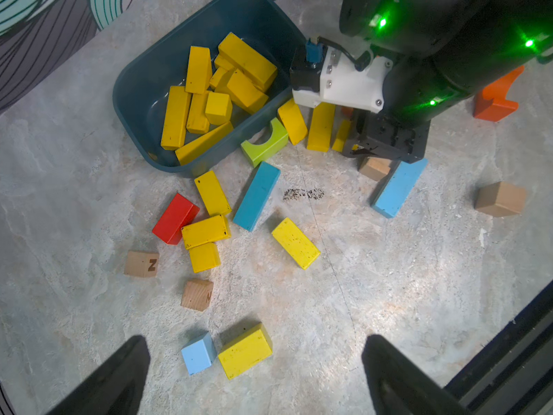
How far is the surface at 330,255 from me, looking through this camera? 0.314 m.
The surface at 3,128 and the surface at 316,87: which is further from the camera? That would be the surface at 3,128.
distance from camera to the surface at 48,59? Depth: 0.361 m.
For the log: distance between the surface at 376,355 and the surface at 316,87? They're about 0.220 m apart.
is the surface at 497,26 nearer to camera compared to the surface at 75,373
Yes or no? Yes.
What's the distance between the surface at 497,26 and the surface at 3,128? About 0.609 m, straight-line.
